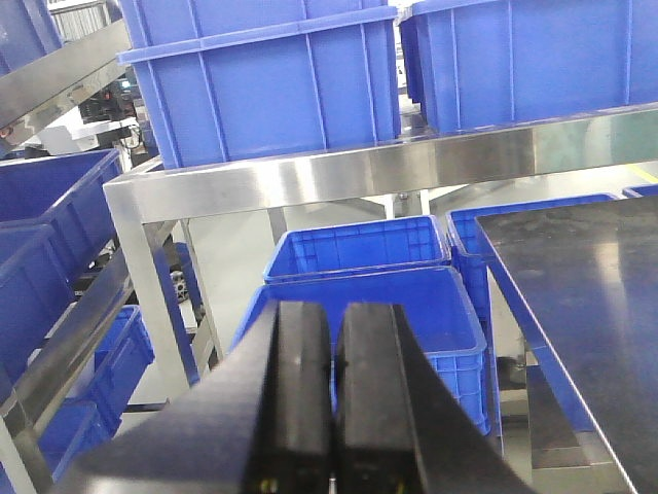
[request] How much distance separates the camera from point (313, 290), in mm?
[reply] about 1120 millimeters
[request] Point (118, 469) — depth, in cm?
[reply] about 5.8 centimeters
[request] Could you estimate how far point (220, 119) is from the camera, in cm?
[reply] about 65.6 centimeters
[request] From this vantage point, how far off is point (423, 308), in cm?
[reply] about 112.9 centimeters
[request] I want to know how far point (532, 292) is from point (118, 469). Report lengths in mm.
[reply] about 430 millimeters
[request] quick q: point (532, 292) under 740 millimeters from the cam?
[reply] yes
